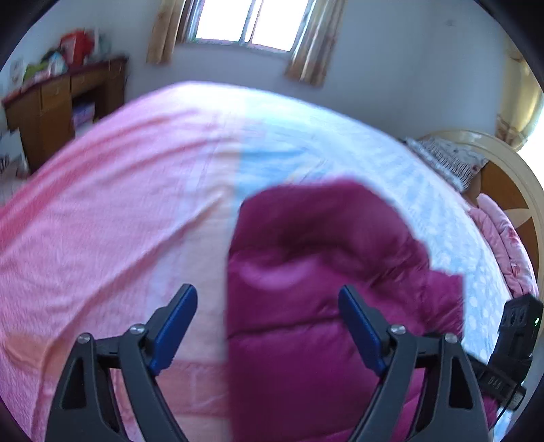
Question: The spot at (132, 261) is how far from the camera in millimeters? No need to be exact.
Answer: approximately 175 millimeters

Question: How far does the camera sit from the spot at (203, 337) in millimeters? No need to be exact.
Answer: approximately 153 millimeters

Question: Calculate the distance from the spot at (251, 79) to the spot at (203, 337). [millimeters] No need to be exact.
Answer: approximately 1901 millimeters

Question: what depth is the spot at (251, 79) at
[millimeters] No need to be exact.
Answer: approximately 1422 millimeters

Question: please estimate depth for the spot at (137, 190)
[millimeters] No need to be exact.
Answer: approximately 243 millimeters

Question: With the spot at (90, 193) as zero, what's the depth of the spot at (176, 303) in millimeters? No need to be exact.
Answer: approximately -117 millimeters

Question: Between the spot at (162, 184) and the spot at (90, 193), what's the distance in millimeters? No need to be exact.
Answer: approximately 115 millimeters

